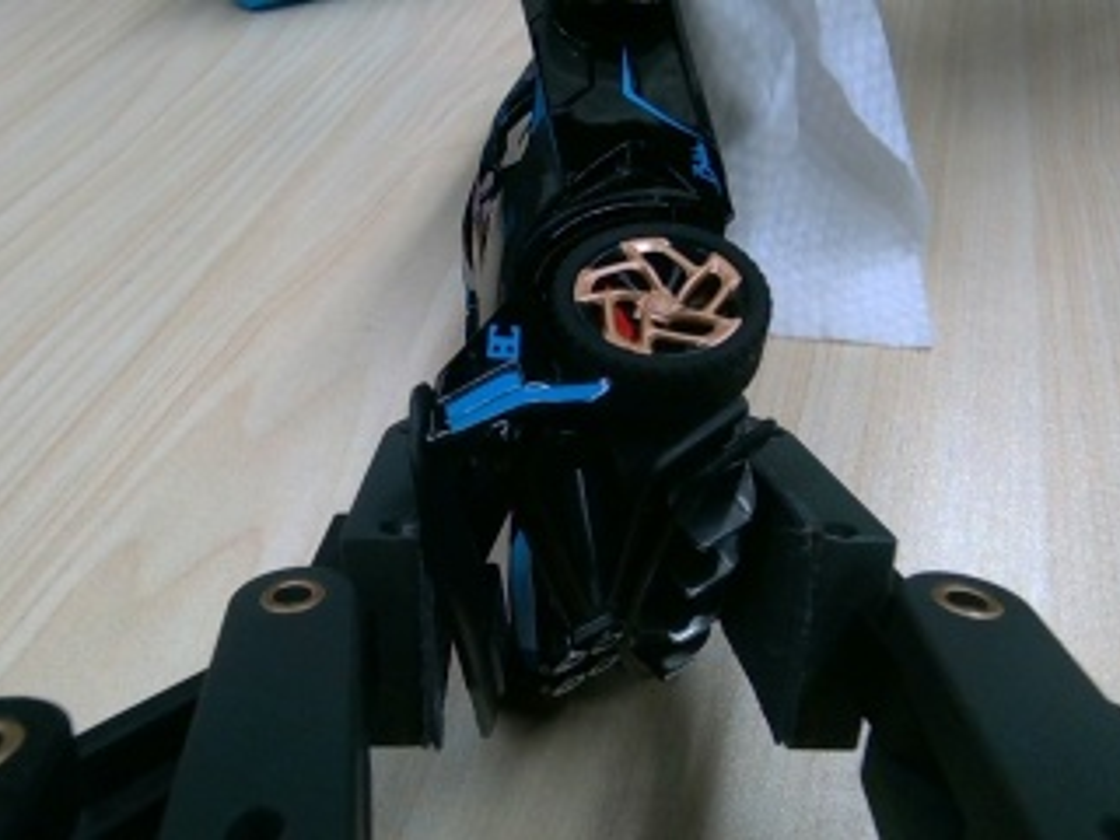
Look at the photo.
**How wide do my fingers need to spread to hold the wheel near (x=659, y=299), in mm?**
That'd be about 21 millimetres.

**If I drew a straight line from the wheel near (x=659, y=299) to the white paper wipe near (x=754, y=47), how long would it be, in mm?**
It comes to 52 millimetres.

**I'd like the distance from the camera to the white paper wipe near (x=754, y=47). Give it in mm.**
106 millimetres.

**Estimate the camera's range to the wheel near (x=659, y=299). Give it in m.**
That's 0.078 metres.

